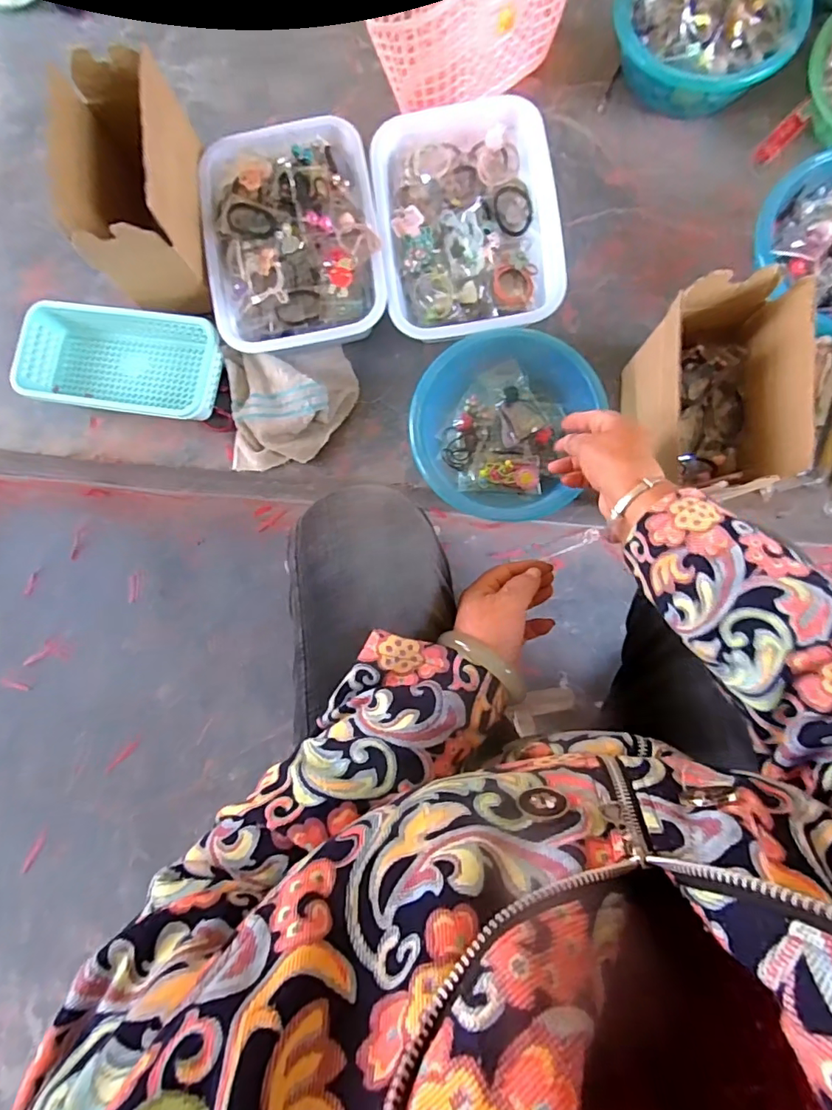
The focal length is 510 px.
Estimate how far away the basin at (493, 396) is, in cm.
62.7
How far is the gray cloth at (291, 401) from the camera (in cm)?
66.4
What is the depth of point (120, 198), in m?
0.564
